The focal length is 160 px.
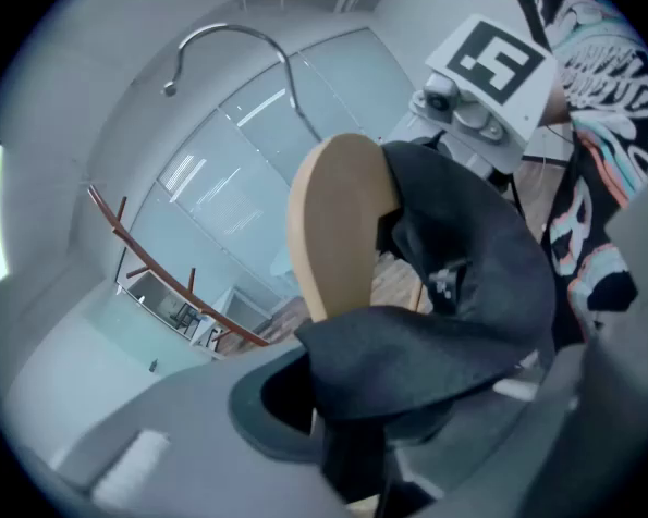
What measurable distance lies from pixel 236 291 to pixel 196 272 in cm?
61.4

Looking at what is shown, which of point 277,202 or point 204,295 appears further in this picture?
point 204,295

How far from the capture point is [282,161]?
5.404 ft

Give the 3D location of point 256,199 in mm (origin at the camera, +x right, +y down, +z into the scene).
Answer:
(-775, -678, 1758)

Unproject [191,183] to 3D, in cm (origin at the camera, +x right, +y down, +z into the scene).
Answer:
(-152.3, -86.2, 150.6)

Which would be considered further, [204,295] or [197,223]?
[204,295]

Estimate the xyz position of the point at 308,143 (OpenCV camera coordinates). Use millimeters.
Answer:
(-183, -1293, 1611)

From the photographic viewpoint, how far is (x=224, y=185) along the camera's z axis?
1.617 meters

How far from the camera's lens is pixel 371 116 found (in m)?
1.563

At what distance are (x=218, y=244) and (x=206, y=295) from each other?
0.843 m

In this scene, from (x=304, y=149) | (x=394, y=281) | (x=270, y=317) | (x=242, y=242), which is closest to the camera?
(x=394, y=281)

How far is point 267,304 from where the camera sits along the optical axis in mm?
2340

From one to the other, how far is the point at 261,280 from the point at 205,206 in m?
1.170

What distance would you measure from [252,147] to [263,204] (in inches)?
25.29

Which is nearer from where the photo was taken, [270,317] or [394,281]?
[394,281]

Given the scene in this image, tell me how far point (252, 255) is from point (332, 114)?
1937 millimetres

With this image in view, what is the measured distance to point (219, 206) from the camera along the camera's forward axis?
5.553 feet

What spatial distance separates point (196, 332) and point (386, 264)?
2.566 metres

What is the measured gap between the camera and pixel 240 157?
5.017ft

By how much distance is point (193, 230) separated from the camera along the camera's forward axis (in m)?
1.712

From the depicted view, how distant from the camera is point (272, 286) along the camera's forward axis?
2247mm

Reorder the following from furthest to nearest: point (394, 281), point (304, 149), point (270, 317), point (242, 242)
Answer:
point (270, 317) → point (242, 242) → point (304, 149) → point (394, 281)

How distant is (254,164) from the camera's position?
1599 mm
